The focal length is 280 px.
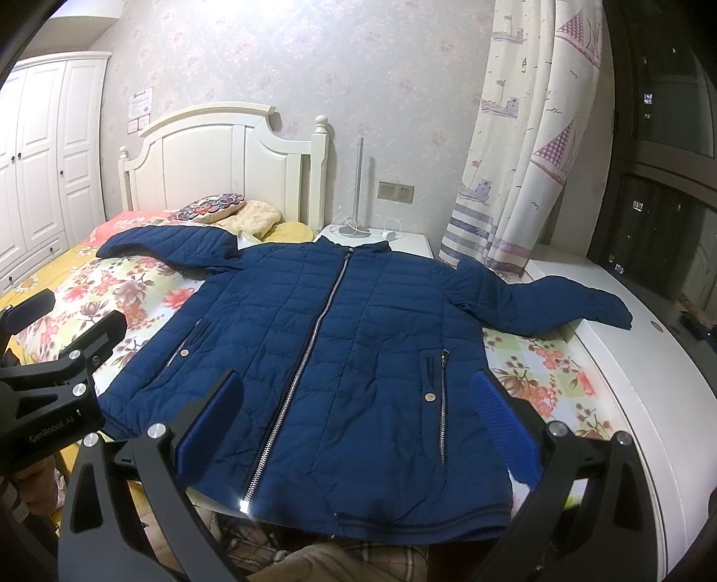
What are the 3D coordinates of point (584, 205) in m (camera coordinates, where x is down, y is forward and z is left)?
(-0.309, 0.701, -0.792)

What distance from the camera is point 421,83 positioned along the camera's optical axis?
3.136 ft

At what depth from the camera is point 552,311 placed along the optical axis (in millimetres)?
444

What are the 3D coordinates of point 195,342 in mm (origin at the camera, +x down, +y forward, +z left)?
(72, 354, 243)

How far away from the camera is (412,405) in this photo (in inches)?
11.88

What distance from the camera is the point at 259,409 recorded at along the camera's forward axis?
0.28m

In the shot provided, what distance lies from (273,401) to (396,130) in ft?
3.98

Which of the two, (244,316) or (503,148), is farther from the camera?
(503,148)

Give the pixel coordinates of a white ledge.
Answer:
(628,358)

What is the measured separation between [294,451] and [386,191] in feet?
4.00

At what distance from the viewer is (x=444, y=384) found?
1.086ft

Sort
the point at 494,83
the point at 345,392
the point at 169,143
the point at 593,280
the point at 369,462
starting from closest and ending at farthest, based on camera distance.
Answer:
the point at 369,462 < the point at 345,392 < the point at 593,280 < the point at 494,83 < the point at 169,143

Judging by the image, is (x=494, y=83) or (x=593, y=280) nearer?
(x=593, y=280)

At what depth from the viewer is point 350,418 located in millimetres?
279

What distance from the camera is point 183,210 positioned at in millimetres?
1069

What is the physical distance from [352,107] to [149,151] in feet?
4.08

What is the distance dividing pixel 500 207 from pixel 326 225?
0.86m

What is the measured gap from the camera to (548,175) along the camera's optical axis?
1.600 feet
